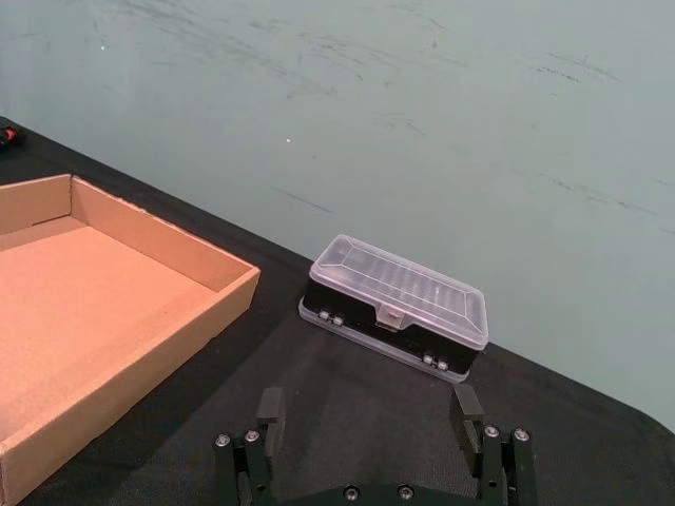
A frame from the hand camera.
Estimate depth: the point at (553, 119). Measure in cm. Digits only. 55.8
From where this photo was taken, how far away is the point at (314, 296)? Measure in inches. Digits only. 13.7
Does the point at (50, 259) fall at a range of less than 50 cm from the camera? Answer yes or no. yes
